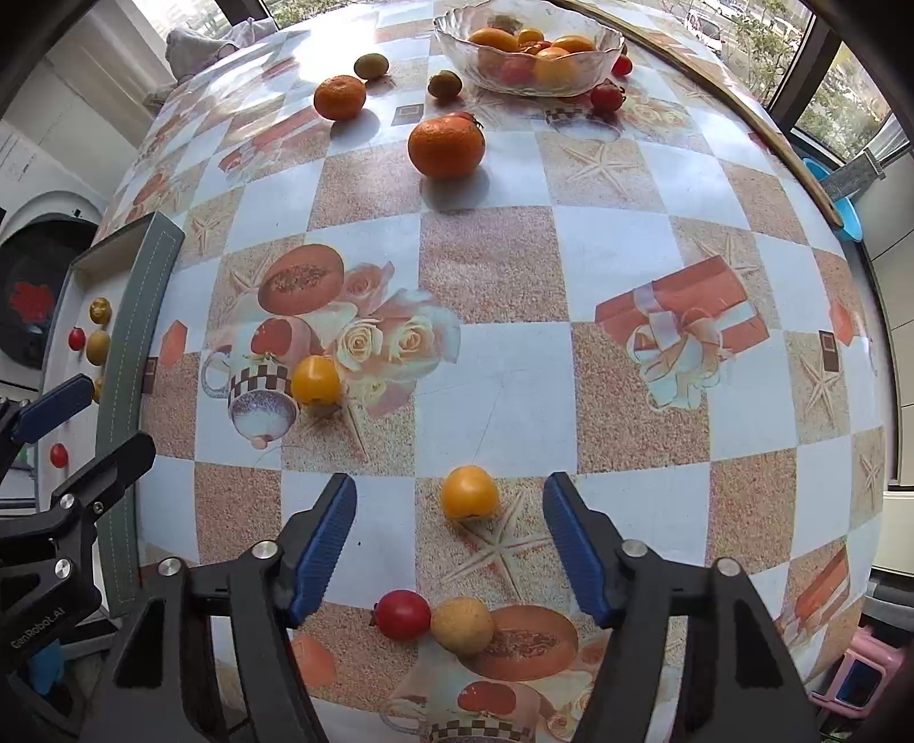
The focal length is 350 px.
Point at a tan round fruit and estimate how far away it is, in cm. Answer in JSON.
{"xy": [461, 624], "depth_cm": 10.9}
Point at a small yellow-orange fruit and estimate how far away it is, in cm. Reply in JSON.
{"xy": [470, 492], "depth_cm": 11.9}
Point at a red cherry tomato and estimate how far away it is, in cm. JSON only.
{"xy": [401, 615], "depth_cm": 11.4}
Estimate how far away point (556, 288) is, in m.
0.14
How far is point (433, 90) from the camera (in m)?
0.17
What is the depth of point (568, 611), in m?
0.12
